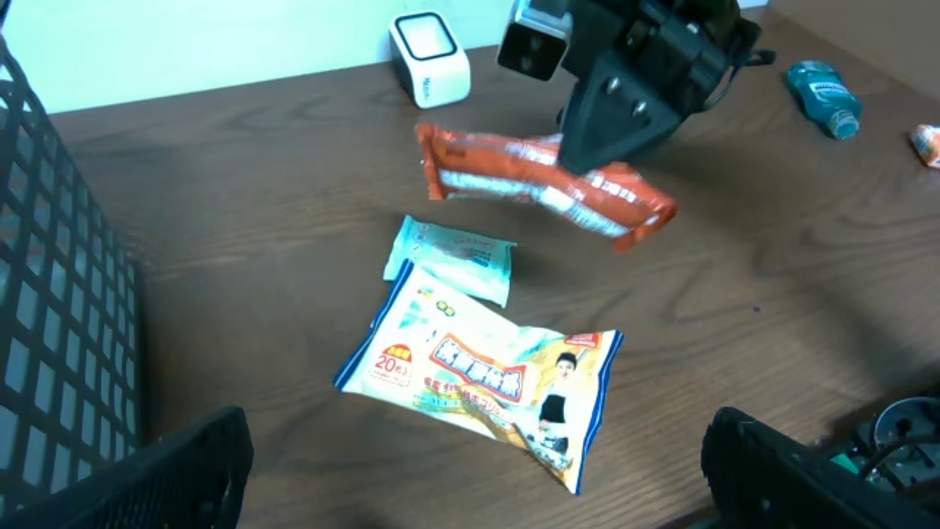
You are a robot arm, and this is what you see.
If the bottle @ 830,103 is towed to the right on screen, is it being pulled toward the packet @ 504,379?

No

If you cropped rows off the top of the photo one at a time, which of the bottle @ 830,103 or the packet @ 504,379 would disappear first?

The bottle

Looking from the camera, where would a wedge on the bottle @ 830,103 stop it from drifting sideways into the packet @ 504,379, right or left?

Left

